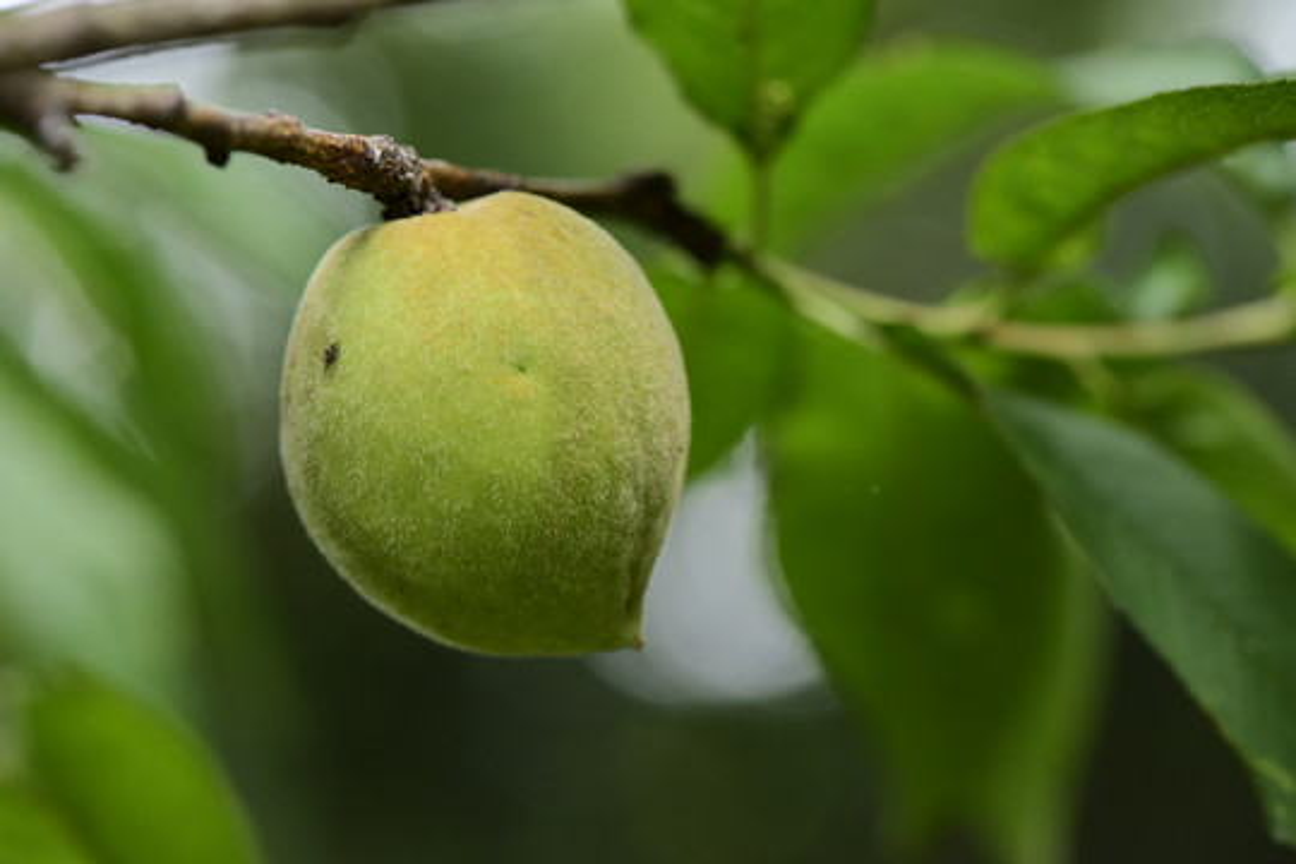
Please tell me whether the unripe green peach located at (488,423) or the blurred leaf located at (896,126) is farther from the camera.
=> blurred leaf
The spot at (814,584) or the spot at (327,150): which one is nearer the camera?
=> spot at (327,150)
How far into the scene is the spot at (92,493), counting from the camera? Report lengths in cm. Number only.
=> 31.0
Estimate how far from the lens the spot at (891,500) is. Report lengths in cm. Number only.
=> 31.5
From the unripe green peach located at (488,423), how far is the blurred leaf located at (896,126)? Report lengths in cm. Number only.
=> 13.8
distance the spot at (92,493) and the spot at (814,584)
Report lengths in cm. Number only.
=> 10.3
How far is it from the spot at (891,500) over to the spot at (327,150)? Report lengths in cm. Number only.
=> 13.2
